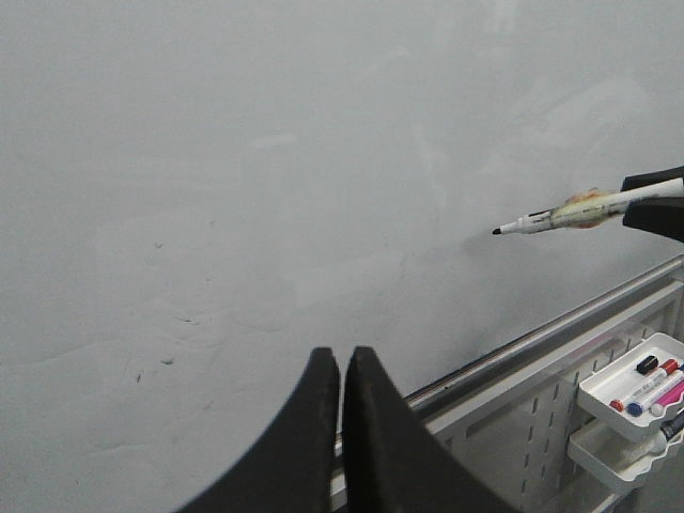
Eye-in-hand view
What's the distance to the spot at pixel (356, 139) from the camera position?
about 336 mm
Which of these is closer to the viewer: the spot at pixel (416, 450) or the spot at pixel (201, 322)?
the spot at pixel (416, 450)
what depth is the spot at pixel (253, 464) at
about 70 mm
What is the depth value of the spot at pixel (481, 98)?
about 390 mm
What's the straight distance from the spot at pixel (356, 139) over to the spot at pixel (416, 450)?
about 277 mm
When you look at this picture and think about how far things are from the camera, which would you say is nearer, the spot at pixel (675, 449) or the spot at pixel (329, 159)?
the spot at pixel (329, 159)
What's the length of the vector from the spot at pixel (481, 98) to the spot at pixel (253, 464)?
about 364 mm
